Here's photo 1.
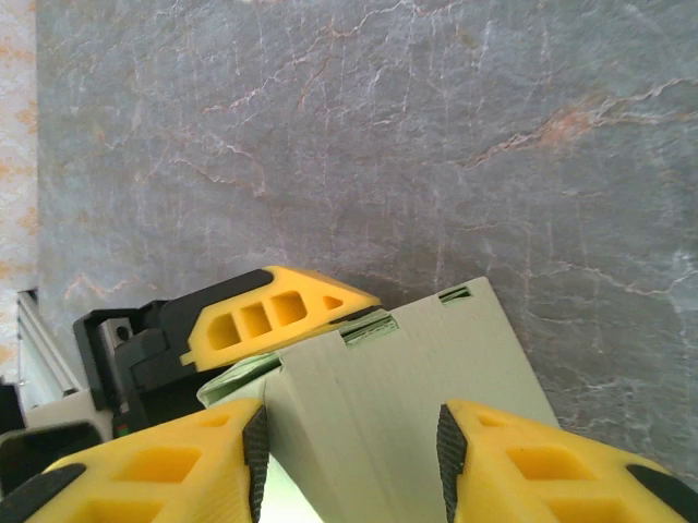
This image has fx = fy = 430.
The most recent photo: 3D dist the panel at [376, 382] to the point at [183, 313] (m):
0.07
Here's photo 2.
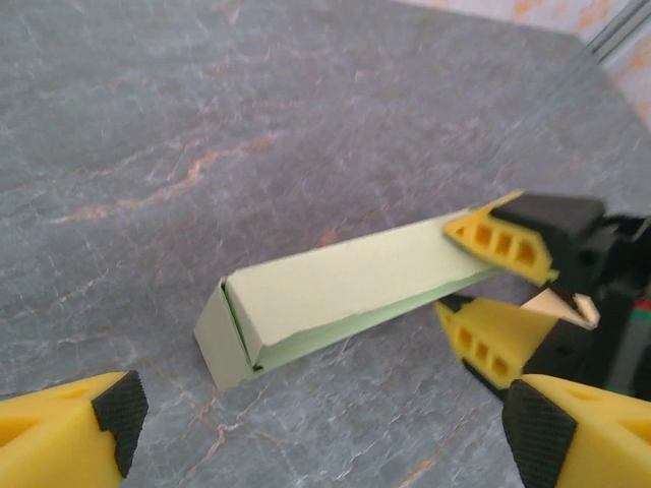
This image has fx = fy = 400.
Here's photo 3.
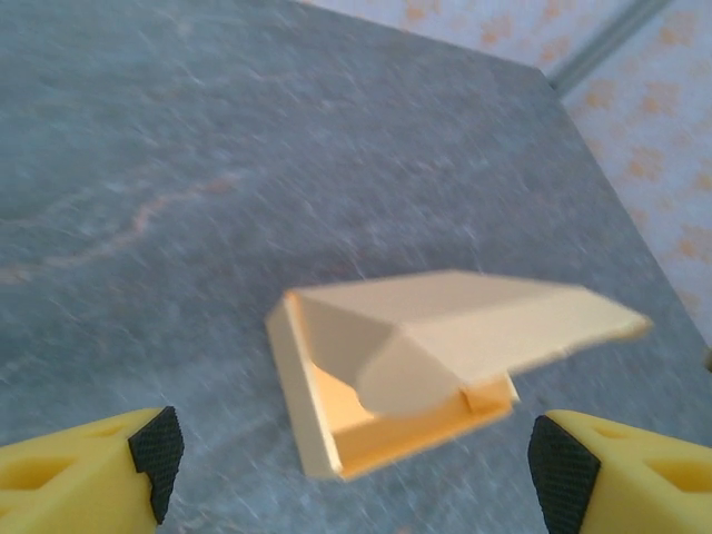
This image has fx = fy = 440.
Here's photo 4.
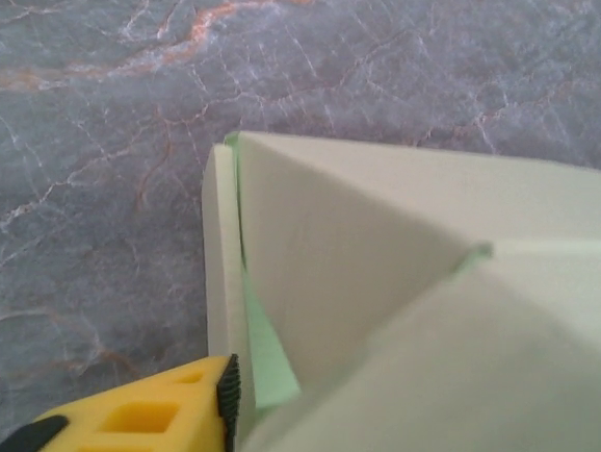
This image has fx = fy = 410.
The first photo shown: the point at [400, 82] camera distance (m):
0.17
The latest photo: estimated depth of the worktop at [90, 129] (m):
0.15
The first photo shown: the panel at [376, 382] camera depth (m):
0.10
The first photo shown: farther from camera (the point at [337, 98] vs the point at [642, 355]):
point at [337, 98]
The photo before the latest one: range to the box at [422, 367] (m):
0.16
